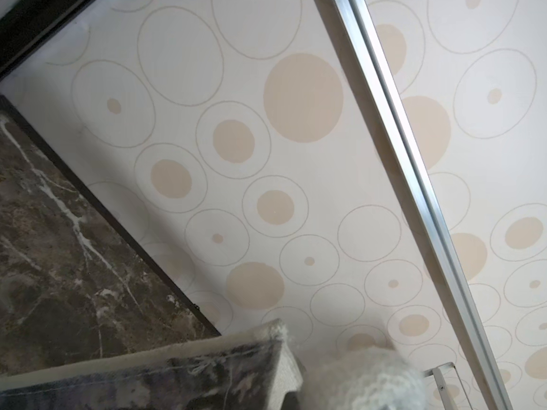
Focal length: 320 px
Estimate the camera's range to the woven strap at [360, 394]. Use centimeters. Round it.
About 7 cm.
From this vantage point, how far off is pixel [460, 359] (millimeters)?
Approximately 611 mm.
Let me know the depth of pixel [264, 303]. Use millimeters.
It's about 596 mm away.
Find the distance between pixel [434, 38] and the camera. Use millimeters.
The camera is 377 mm from pixel [434, 38].
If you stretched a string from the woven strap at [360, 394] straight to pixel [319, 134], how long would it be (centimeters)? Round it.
About 40 cm.
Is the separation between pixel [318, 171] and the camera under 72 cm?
yes
